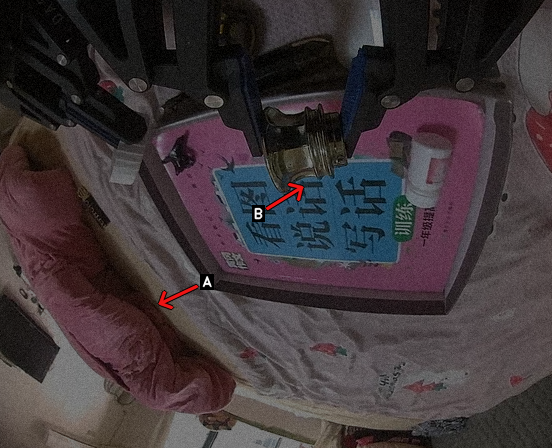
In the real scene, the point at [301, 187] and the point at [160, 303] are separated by 63.9 cm, point to point.
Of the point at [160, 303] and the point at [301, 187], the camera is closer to the point at [301, 187].
